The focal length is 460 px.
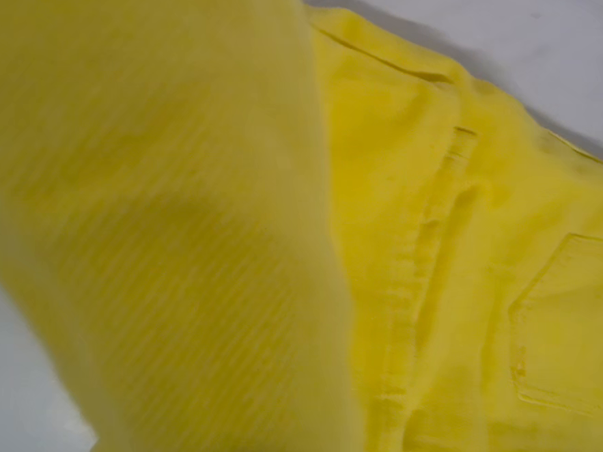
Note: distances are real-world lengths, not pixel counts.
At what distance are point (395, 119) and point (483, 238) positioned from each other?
97 mm

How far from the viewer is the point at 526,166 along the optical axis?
0.923ft

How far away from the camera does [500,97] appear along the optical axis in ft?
0.882

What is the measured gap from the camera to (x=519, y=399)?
320 mm

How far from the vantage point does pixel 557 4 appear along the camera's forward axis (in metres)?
0.298

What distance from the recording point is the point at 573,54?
308 mm

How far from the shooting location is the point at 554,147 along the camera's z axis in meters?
0.292

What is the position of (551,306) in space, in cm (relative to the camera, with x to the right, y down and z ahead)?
(16.8, 5.1, 31.5)

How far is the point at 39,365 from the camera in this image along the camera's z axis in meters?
0.242

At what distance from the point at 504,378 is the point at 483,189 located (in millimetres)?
124

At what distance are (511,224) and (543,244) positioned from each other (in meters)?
0.029

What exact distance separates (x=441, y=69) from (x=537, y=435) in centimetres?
24.9

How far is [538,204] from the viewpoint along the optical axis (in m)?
0.293

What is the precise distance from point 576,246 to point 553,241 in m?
0.021

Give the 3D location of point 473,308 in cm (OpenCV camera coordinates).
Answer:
(10.8, 4.9, 29.4)

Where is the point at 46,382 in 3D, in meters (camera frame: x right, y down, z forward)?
(-0.139, 0.080, 0.245)

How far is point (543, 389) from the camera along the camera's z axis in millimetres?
326
